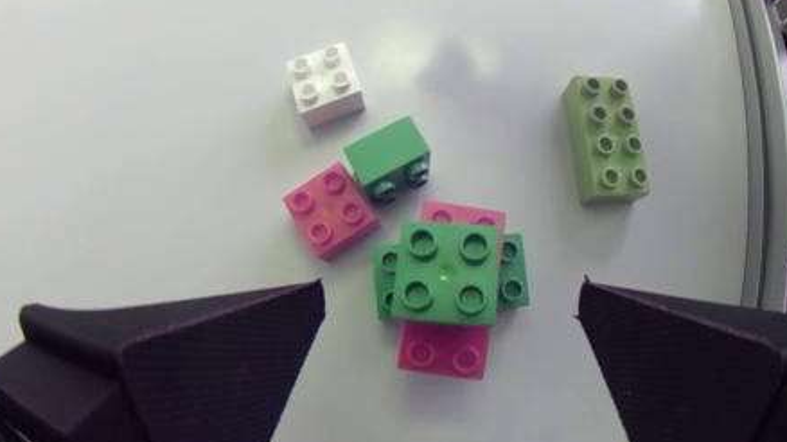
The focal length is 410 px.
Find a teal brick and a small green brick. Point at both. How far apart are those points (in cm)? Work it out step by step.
Teal brick: pixel (512, 263), depth ≈ 16.6 cm
Small green brick: pixel (389, 155), depth ≈ 16.3 cm
Difference in the image plane ≈ 6.7 cm
Depth difference = 16.6 − 16.3 = 0.3 cm
Straight-line distance = √(difference in the image plane² + depth difference²) = √(6.7² + 0.3²) = 6.7 cm
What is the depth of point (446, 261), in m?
0.122
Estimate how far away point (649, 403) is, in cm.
7.0
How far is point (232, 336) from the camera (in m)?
0.065
